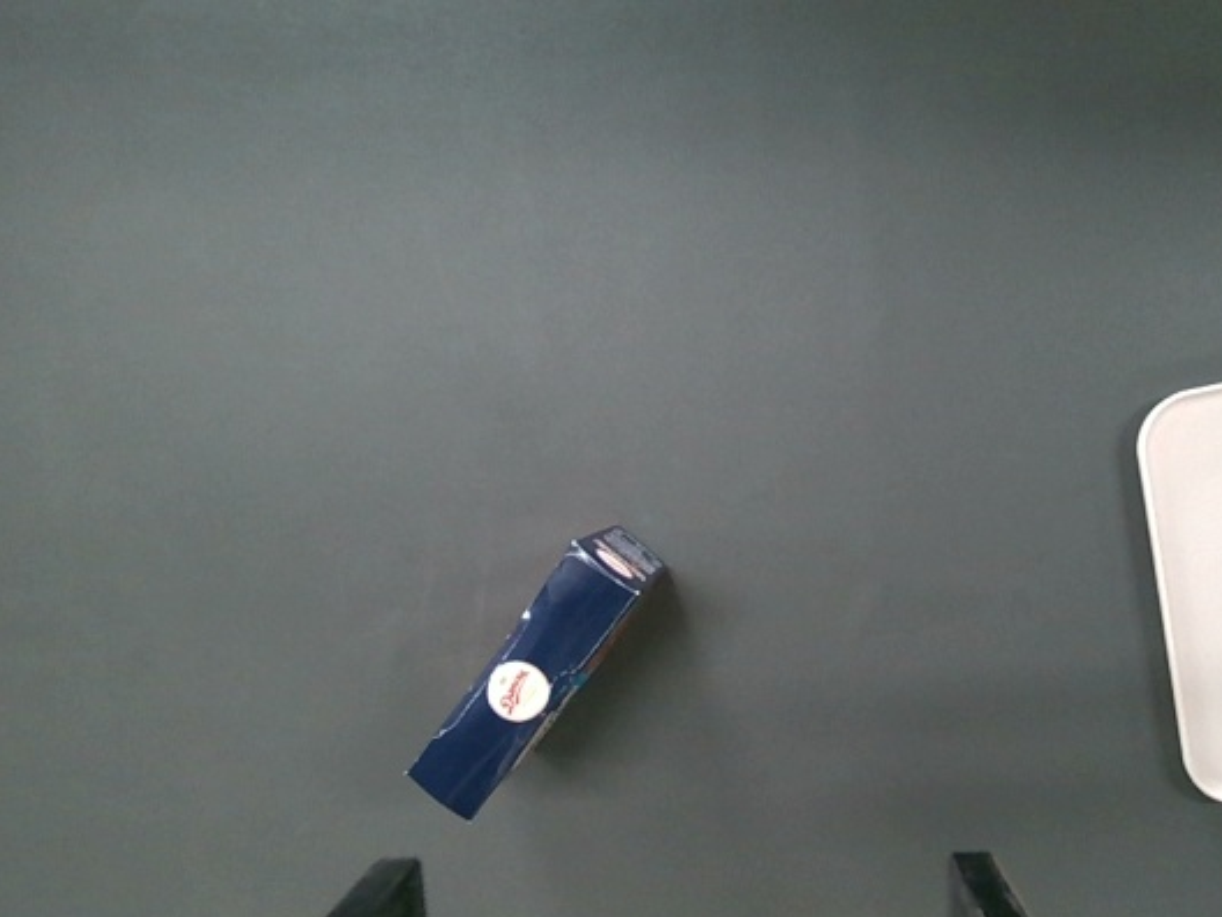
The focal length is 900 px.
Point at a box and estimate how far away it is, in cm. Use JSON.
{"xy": [561, 637], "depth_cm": 45.5}
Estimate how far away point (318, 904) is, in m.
0.607
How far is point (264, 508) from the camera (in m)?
0.576
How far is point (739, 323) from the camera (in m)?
0.554
